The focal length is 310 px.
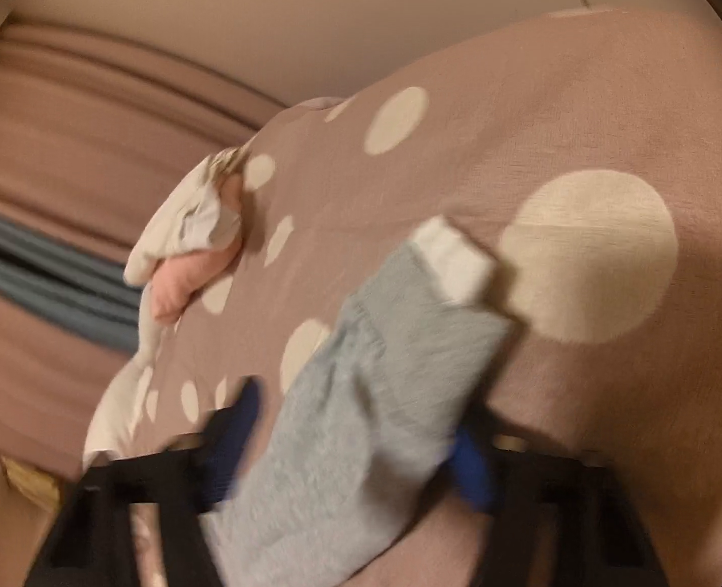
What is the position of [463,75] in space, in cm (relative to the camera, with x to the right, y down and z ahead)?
(7.0, -14.5, 16.3)

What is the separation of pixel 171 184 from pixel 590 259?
1365 millimetres

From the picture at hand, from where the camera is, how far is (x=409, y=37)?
56.0 cm

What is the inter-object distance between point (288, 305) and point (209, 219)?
0.221 metres

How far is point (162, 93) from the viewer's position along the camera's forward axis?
91.4cm

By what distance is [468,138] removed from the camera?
145mm

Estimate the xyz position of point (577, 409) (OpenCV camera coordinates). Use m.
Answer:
(0.064, 0.033, 0.071)

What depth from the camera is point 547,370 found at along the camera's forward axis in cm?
8.3

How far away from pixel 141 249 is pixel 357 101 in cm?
38.1

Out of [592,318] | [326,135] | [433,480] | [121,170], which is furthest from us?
[121,170]

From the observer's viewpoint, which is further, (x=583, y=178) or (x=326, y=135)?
(x=326, y=135)

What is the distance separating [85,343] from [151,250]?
44.00 inches

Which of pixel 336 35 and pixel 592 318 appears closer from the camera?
pixel 592 318

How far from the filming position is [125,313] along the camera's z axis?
1.060 meters

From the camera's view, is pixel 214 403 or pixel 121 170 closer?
pixel 214 403

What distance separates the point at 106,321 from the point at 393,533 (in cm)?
144.1

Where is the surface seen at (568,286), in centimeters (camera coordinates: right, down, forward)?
(6.8, -0.3, 8.5)

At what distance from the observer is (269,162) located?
1.509ft

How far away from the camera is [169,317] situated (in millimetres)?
484

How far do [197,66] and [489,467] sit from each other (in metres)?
1.548

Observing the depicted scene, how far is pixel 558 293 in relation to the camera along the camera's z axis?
8.8cm

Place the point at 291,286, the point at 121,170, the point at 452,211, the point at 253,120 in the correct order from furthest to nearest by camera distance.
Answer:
the point at 253,120 > the point at 121,170 > the point at 291,286 > the point at 452,211

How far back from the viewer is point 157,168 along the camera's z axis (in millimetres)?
1005
